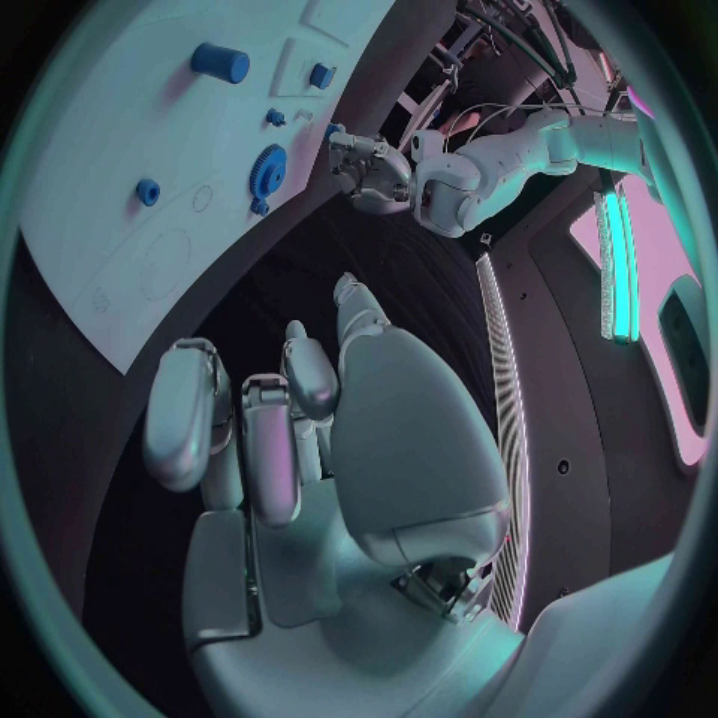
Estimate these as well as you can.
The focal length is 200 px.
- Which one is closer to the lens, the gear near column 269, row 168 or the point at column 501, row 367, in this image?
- the gear near column 269, row 168
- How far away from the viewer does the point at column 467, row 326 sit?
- 1.50 meters
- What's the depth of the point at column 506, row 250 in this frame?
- 2.17 meters
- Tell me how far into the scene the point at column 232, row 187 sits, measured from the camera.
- 0.17 meters
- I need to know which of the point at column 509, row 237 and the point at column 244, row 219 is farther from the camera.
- the point at column 509, row 237
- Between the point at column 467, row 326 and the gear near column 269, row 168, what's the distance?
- 1.67 meters
